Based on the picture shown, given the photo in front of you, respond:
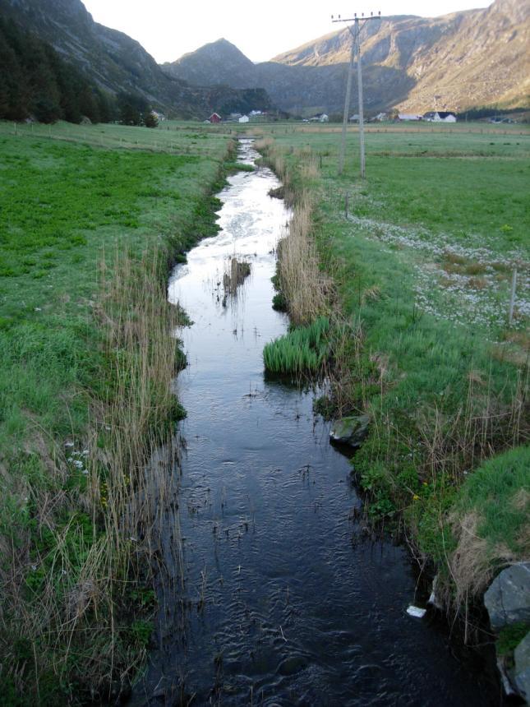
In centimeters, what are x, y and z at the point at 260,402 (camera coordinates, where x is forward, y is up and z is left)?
(1391, -121, 12)

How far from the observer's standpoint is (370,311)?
16.2 metres

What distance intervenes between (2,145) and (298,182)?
22.5 m

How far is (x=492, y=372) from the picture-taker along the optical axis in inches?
485

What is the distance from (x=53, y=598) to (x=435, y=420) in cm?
747

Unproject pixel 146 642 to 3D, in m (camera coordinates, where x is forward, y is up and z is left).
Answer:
(7.24, -3.73, 1.53)

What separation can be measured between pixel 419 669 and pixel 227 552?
324 cm

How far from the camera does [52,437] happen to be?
9.52 metres

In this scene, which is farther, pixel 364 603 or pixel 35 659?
pixel 364 603

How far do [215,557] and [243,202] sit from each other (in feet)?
108

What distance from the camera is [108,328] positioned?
14.9m

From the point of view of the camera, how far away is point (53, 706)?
610 cm

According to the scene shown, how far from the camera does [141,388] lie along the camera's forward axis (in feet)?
39.0

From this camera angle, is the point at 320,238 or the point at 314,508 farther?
the point at 320,238

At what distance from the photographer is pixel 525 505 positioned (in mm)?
8008

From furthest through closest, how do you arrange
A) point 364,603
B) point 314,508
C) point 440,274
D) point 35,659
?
point 440,274
point 314,508
point 364,603
point 35,659

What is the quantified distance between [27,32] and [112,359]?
74.9 metres

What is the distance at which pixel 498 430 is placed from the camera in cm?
1073

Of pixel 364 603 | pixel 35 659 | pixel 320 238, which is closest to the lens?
pixel 35 659

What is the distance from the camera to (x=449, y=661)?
7.22 metres

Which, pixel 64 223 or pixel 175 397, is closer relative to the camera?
pixel 175 397

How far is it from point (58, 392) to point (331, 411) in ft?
20.1

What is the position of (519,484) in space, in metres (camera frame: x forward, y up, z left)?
(8.45, -1.98, -3.84)
